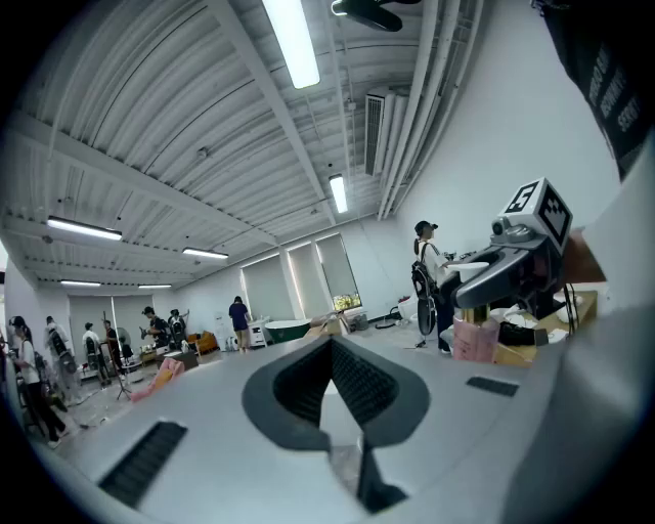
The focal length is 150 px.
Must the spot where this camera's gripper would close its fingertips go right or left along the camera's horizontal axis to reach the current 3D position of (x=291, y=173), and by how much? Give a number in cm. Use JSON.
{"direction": "left", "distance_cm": 54.8}

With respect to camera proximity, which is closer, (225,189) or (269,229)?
(225,189)

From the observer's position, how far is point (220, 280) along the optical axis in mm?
4822

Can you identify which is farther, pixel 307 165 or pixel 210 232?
pixel 210 232

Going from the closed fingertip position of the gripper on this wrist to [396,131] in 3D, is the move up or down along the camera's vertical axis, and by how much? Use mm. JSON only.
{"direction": "up", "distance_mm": 1550}

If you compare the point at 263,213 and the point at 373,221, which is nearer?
the point at 263,213

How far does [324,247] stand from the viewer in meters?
4.447

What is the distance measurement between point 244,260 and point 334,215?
326.3 centimetres

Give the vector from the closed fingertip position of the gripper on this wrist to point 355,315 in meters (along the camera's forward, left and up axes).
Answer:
(3.609, -0.686, -1.329)

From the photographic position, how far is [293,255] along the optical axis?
4.599 metres

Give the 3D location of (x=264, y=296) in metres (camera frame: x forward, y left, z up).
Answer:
(4.563, 1.987, -1.112)

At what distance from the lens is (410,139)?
58.86 inches

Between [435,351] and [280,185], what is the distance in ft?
10.692

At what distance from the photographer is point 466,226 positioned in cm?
160.2

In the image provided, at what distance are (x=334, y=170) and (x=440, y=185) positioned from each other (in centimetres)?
163.3

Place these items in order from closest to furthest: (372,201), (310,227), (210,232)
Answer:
(210,232), (372,201), (310,227)

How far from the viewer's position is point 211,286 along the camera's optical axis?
4.876 meters

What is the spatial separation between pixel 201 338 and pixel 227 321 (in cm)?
158.2

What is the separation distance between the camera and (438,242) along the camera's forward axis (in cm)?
238.5

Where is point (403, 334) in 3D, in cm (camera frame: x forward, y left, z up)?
(249.7, -138.2, -134.2)

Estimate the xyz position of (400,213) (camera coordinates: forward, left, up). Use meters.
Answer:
(3.583, -1.828, 1.199)

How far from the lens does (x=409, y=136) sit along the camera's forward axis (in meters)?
1.491

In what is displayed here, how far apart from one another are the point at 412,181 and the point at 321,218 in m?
2.297

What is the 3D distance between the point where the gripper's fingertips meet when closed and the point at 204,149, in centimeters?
208.4

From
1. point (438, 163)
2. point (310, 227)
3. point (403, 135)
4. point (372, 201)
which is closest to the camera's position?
point (403, 135)

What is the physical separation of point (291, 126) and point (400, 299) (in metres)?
3.893

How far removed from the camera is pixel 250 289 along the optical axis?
4.695 meters
